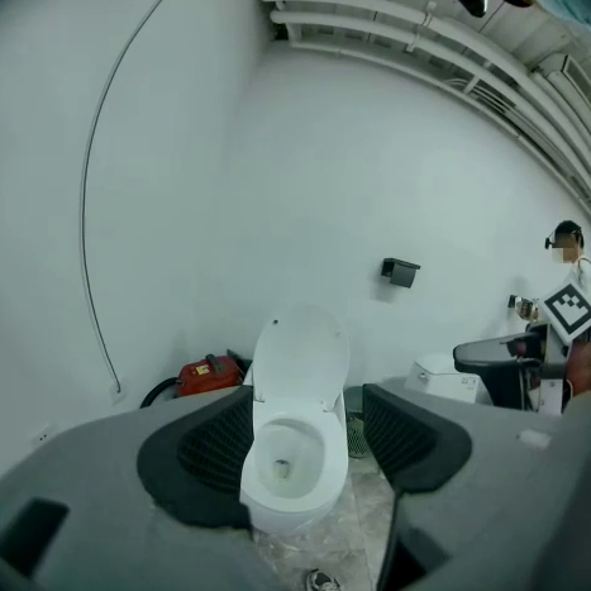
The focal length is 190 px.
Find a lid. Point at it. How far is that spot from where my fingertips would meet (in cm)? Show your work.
Where the fingertips would meet: at (324, 381), depth ≈ 11.0 cm
Lid: at (301, 349), depth ≈ 74.2 cm
Ahead = object depth − fingertip depth = 74.2 − 11.0 = 63.2 cm
Right of the fingertips ≈ -4.6 cm
Down from the fingertips ≈ 17.3 cm
Total distance = √(ahead² + right² + down²) = √(63.2² + (-4.6)² + 17.3²) = 65.7 cm
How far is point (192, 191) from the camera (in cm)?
78.8
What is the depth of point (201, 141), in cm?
70.4
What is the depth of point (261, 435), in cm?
59.7
